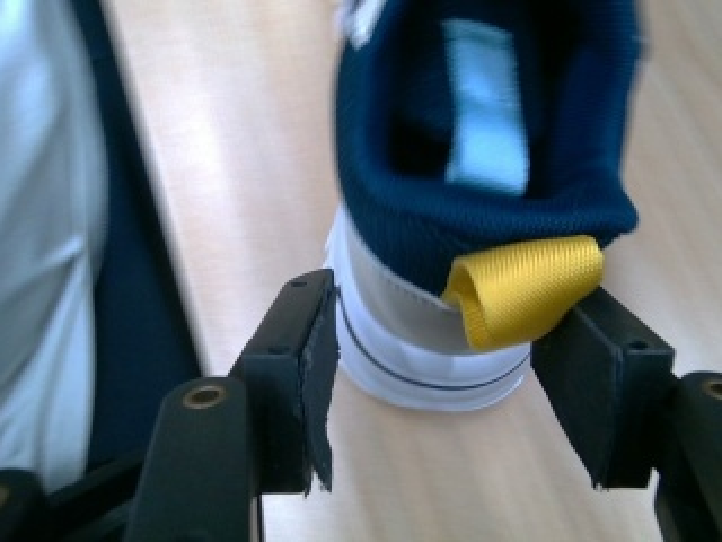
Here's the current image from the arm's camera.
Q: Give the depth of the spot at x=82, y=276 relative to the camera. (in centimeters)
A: It's roughly 24.4 cm from the lens.
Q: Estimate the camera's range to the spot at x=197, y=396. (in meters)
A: Somewhere near 0.070 m.
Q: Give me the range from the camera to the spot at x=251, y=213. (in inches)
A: I'd estimate 7.6 in.
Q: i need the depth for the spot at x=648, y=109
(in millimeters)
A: Roughly 198 mm.
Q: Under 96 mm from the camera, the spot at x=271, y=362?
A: yes
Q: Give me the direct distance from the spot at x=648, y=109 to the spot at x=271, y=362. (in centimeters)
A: That's roughly 20.1 cm.
